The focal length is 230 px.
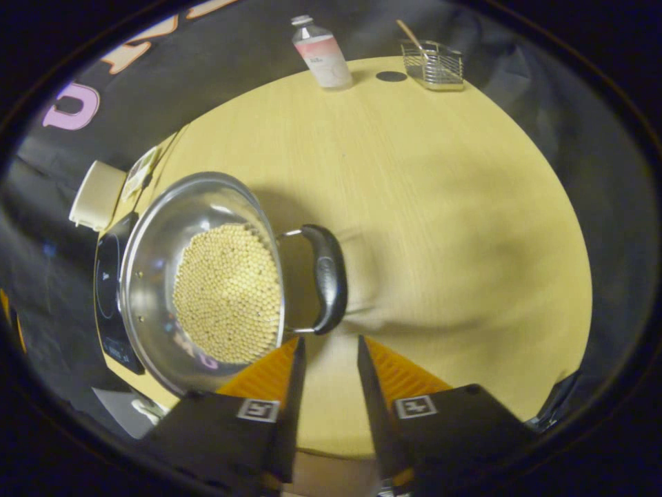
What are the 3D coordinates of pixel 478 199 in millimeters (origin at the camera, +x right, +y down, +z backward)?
(152, -58, -186)

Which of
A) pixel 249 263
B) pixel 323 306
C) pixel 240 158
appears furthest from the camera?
pixel 240 158

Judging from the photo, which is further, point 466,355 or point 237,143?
point 237,143

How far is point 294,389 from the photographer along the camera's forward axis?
8.2 cm

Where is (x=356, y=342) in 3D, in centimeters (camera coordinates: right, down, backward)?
(2.5, 9.9, -18.9)

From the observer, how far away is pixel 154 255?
0.24 m

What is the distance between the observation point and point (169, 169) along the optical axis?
378 millimetres

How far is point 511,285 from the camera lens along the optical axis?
157 millimetres

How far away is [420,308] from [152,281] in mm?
344

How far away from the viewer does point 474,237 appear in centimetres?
18.0

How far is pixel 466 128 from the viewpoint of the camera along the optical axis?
20.8cm

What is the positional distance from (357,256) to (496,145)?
24.2 centimetres

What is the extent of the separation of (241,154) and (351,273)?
27.3 centimetres

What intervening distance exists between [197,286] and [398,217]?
0.27m

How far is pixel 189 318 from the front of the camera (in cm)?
24.6

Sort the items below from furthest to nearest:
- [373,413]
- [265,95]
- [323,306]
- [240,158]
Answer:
1. [265,95]
2. [240,158]
3. [323,306]
4. [373,413]

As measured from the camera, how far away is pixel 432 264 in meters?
0.19

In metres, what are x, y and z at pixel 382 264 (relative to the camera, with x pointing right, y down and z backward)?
(0.048, 0.016, -0.202)

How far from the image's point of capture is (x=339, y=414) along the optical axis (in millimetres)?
171

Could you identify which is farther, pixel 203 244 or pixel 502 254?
pixel 203 244

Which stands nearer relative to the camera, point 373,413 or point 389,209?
point 373,413

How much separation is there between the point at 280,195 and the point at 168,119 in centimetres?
52.3

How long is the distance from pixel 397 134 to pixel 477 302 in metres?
0.23
